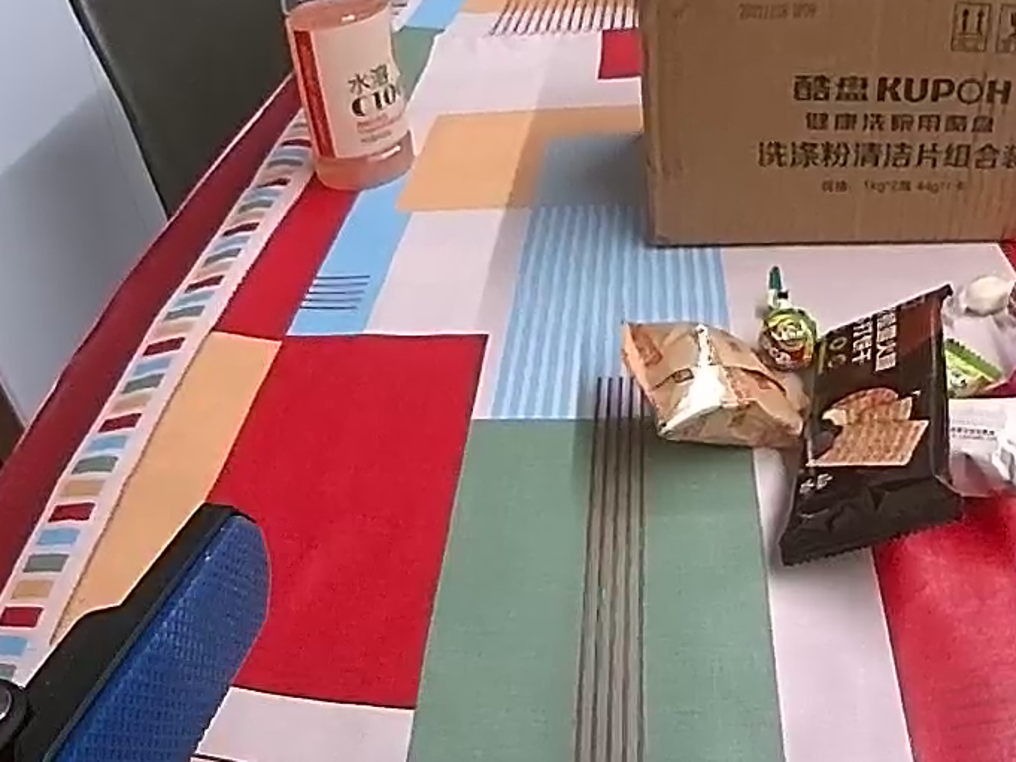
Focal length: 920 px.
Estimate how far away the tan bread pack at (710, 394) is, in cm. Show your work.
Real size ≈ 4.4 cm
Opposite edges: (706, 444), (717, 326)
Size in the image = √((717 − 706)² + (444 − 326)²) = 119 px
Distance from the camera = focal length × real size / size in the image = 920 × 4.4 / 119 = 34.0 cm
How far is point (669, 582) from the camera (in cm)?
29.2
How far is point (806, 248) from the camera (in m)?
0.456
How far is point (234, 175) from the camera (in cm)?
55.2
